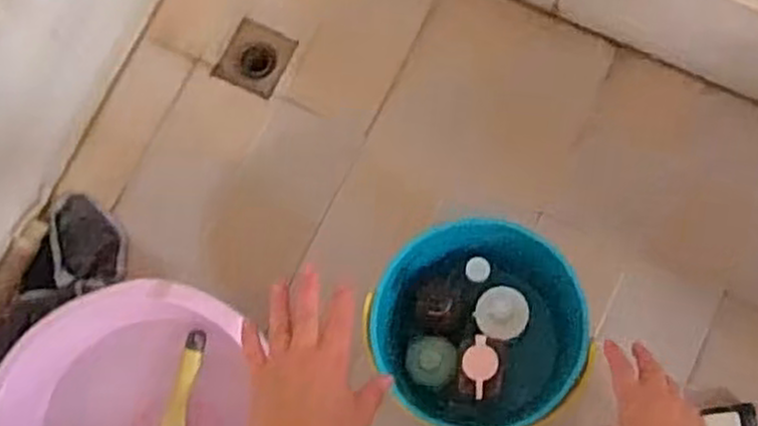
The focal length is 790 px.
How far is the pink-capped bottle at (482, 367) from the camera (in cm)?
98.6
